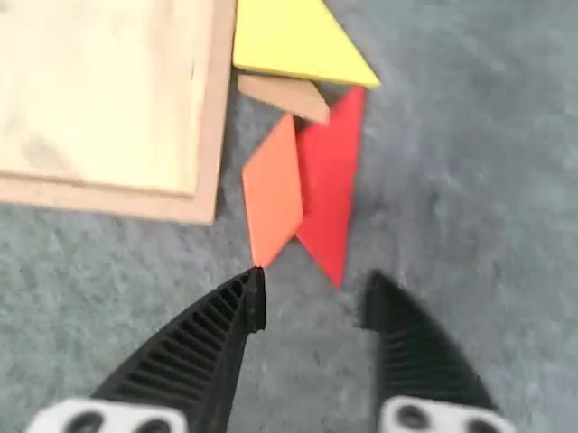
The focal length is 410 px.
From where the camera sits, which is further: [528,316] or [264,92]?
[528,316]

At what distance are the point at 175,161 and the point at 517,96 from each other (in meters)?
0.174

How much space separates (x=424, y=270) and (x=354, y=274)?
1.48 inches

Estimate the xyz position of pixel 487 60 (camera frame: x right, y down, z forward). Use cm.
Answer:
(9.6, -7.9, 20.7)

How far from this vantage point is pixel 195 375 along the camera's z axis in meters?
0.085

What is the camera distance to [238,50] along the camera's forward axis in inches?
7.11

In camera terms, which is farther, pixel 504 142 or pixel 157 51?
pixel 504 142

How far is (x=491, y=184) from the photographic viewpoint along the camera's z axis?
21.2cm

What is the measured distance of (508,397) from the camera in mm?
229

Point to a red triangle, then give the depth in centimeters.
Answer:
(331,193), 19.7 centimeters

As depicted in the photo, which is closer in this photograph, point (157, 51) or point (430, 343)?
point (430, 343)

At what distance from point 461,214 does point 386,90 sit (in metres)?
0.074

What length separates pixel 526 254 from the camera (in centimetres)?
22.0

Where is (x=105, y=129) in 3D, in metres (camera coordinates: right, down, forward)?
(-0.086, -0.039, 0.183)

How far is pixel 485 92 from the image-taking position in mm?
208

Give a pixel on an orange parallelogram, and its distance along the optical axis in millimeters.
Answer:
(273,195), 190 millimeters

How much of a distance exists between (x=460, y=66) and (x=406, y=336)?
0.159 metres

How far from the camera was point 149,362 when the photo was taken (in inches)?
3.35

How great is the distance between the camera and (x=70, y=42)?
0.178m
